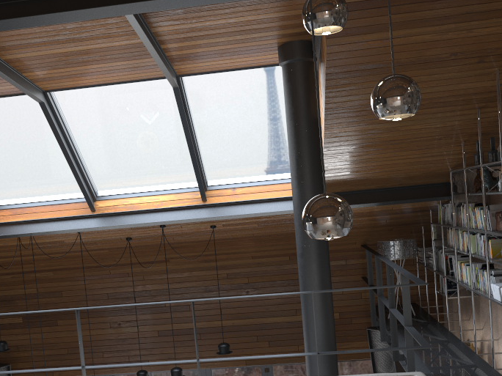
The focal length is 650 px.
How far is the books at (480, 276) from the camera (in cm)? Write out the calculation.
Endpoints: (480, 262), (480, 290)
True span ≈ 26.7 cm
Span in the image = 290 - 262 = 28 px
Distance from the camera = focal length * true span / span in the image = 650 * 26.7 / 28 = 619.8 cm
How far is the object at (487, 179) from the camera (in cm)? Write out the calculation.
Endpoints: (486, 166), (486, 191)
True span ≈ 22.2 cm
Span in the image = 191 - 166 = 25 px
Distance from the camera = focal length * true span / span in the image = 650 * 22.2 / 25 = 577.2 cm
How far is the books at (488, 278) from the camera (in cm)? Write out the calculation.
Endpoints: (484, 266), (484, 292)
True span ≈ 24.8 cm
Span in the image = 292 - 266 = 26 px
Distance from the camera = focal length * true span / span in the image = 650 * 24.8 / 26 = 620.0 cm
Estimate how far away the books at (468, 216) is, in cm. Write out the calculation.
Endpoints: (469, 203), (467, 227)
True span ≈ 24.1 cm
Span in the image = sqrt((469 - 467)^2 + (227 - 203)^2) = 24 px
Distance from the camera = focal length * true span / span in the image = 650 * 24.1 / 24 = 652.7 cm
